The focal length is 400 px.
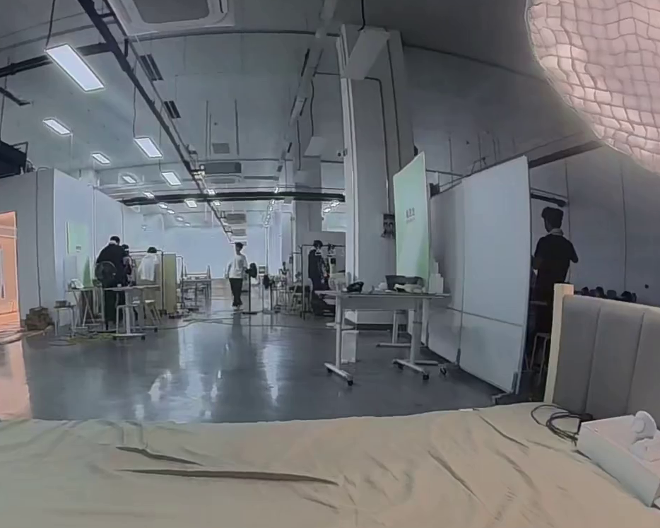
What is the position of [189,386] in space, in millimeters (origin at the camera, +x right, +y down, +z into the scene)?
(-1116, 969, 2970)

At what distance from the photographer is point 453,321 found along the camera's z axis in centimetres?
397.2

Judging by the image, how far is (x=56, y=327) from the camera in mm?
5424

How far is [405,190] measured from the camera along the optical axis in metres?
4.708

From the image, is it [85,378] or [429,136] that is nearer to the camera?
[85,378]

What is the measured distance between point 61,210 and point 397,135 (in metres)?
5.793

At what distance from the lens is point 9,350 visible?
4001 mm

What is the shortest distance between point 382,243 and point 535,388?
3736mm

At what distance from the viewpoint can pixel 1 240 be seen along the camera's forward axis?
5.745 meters

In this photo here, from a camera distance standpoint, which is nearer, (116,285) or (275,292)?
(116,285)

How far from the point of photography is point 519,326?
111.98 inches

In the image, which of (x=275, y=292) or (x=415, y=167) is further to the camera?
(x=275, y=292)

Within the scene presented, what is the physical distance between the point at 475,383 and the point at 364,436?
2799 millimetres

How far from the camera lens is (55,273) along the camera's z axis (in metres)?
5.757

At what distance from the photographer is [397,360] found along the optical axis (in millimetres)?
3955

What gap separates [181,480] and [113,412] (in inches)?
82.90

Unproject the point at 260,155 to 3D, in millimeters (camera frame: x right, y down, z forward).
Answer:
(-1318, -2263, 8110)

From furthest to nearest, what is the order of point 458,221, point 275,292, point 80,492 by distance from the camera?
point 275,292 → point 458,221 → point 80,492

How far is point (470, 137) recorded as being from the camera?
23.282 feet

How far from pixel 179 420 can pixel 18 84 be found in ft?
21.094

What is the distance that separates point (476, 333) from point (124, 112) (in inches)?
262.03

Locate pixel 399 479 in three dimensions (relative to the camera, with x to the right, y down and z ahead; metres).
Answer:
(0.150, 0.392, 0.683)

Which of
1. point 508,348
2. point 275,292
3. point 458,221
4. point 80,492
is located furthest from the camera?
point 275,292
